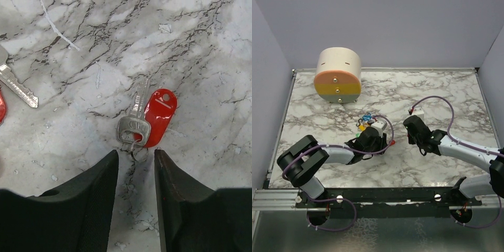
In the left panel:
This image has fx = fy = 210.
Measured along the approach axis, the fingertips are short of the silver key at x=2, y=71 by 3.1 centimetres.
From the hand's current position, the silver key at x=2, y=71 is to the left.
